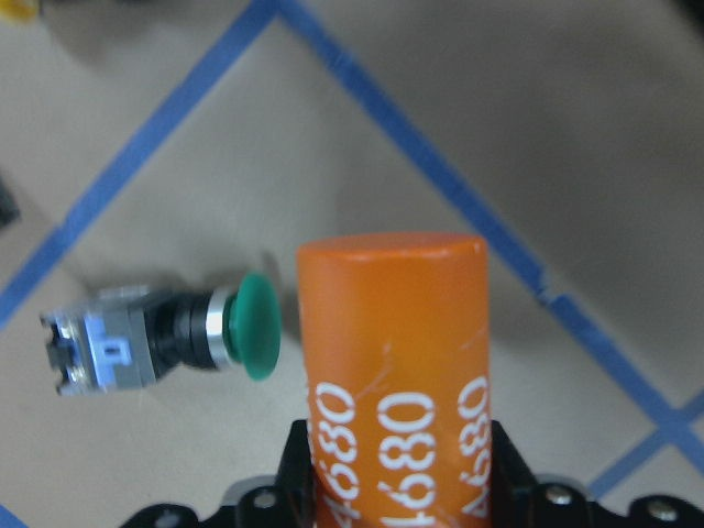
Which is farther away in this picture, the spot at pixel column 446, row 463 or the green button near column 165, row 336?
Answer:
green button near column 165, row 336
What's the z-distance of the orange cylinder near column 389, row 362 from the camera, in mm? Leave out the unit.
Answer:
104
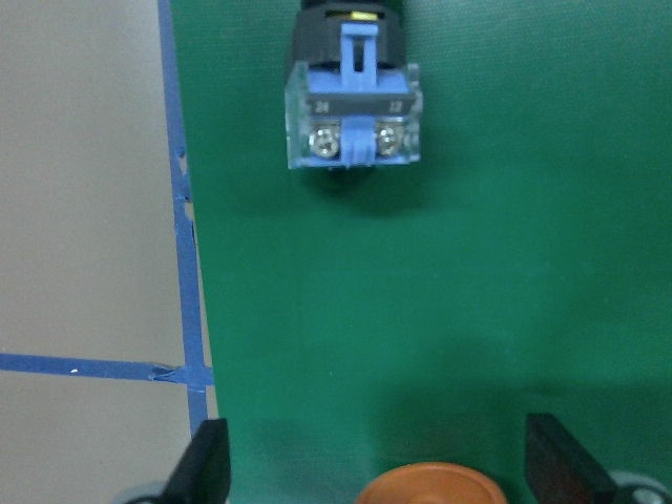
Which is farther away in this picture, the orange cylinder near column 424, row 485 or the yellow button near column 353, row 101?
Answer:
orange cylinder
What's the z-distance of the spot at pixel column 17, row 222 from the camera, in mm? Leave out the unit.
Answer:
246
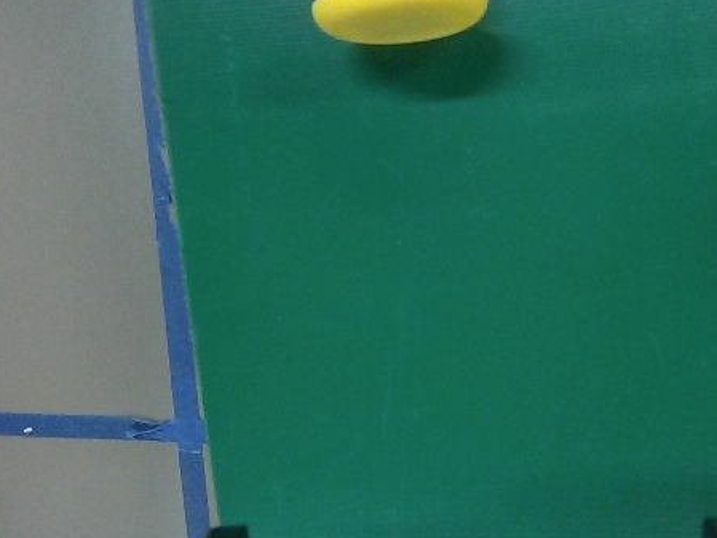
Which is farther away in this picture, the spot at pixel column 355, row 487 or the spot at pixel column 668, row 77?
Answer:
spot at pixel column 355, row 487
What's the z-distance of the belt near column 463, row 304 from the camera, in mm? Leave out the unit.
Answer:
187
